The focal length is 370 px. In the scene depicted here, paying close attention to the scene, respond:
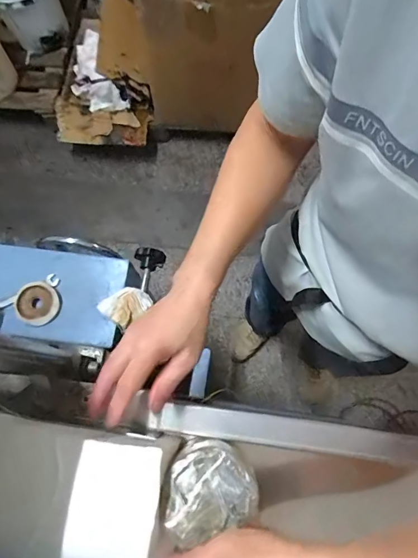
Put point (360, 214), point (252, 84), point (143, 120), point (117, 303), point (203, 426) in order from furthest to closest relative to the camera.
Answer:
point (143, 120) → point (252, 84) → point (117, 303) → point (203, 426) → point (360, 214)

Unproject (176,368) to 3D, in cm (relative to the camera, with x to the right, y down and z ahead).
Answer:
(-3.2, 8.8, 37.0)

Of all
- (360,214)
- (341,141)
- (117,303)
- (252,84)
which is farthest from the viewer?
(252,84)

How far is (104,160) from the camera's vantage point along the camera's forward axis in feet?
5.34

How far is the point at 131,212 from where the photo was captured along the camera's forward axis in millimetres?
1584

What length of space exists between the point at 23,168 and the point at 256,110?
1489 mm

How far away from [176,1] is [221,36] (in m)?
0.18

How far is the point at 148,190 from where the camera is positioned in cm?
159.6

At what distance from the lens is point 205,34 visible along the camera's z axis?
44.87 inches

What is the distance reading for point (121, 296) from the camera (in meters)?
0.65

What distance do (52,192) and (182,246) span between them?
2.011 feet

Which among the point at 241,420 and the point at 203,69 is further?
the point at 203,69

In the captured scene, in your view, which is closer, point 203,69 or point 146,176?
point 203,69

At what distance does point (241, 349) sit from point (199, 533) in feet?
3.44

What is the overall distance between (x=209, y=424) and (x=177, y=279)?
0.548 ft

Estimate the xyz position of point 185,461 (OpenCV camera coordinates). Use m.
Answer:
(-0.024, 0.181, 0.371)

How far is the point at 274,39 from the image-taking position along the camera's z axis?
0.36m

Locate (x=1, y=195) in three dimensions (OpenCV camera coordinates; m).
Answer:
(-0.887, -0.357, 1.599)

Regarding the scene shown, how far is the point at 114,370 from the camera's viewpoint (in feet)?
1.22

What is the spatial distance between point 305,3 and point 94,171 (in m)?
1.51

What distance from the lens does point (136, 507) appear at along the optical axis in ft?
1.12

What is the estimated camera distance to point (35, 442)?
40.9 cm

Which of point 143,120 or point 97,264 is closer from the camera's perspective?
point 97,264
